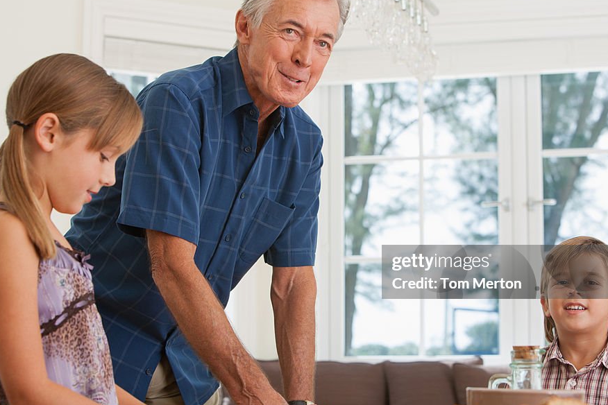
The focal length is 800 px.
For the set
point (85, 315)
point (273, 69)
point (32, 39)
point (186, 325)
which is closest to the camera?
point (85, 315)

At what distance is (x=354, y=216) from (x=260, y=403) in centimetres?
295

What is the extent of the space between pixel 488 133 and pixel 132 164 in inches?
116

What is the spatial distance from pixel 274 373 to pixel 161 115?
2559 mm

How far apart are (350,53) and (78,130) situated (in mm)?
3149

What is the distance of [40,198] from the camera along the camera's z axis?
3.50ft

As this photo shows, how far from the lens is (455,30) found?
13.0ft

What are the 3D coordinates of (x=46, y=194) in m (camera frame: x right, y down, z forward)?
(-0.35, -0.01, 1.08)

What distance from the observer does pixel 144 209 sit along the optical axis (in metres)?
1.33

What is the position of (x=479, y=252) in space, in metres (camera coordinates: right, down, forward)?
(0.88, 0.25, 3.98)

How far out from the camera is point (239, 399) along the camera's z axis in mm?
1265

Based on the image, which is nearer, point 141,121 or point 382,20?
point 141,121

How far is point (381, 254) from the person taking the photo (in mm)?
4105

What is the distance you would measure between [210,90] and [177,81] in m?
0.09

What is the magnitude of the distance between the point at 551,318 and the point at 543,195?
6.18 feet

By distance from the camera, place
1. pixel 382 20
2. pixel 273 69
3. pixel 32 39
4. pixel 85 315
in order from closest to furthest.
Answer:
pixel 85 315 → pixel 273 69 → pixel 382 20 → pixel 32 39

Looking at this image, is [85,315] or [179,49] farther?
[179,49]

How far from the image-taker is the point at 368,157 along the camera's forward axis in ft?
13.6

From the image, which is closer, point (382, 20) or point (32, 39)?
point (382, 20)

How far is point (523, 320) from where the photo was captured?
395cm

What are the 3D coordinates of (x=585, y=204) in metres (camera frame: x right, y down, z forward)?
(1.37, 0.01, 3.85)

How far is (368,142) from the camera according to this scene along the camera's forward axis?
4177mm

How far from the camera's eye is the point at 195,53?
3.97 meters
